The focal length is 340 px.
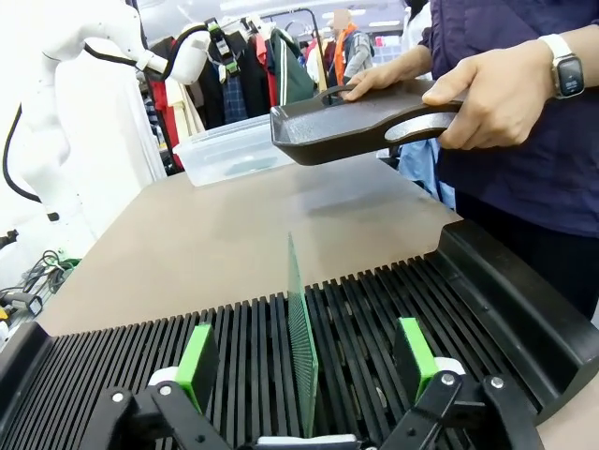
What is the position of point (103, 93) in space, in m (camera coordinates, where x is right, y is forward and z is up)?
(-1.113, 1.573, 0.785)

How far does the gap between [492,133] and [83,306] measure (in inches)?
19.64

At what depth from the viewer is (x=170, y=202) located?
704mm

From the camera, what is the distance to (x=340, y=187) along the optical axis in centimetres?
54.5

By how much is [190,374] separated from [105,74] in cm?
201.9

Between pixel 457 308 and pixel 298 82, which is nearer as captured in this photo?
pixel 457 308

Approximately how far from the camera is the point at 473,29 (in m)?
0.344

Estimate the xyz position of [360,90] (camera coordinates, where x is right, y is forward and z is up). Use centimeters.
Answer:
(10.5, 54.1, 24.4)

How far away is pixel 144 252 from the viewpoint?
486 mm

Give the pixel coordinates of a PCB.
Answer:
(300, 342)

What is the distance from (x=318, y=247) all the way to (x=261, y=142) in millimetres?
398

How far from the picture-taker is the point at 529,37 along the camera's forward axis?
0.270 metres

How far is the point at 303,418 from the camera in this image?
0.171 m

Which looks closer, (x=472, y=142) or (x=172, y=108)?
(x=472, y=142)

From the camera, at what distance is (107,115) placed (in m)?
1.627

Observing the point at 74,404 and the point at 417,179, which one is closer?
the point at 74,404

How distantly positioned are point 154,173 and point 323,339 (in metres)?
2.105

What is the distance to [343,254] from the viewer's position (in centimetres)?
35.9
